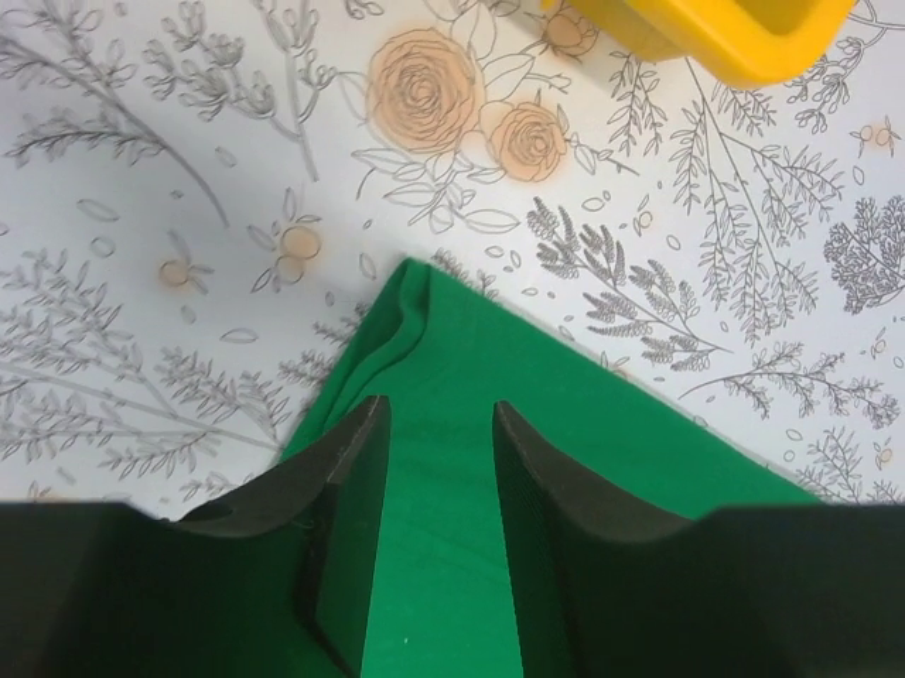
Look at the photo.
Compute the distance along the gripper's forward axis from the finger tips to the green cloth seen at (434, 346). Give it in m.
0.045
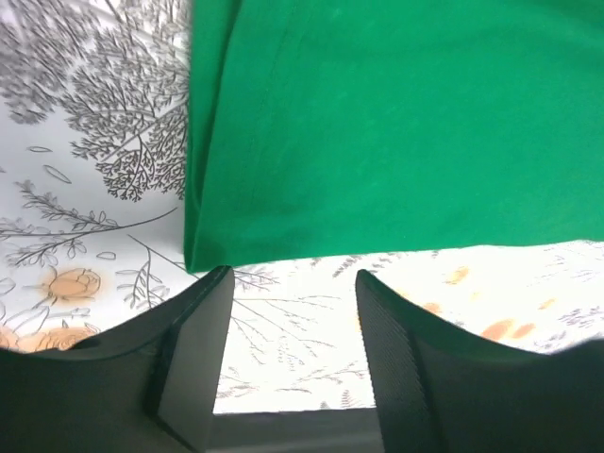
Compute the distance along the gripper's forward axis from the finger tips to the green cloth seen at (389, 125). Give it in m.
0.049
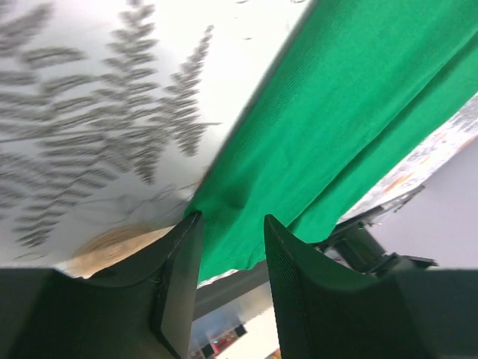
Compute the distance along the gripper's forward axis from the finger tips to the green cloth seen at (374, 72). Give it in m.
0.040
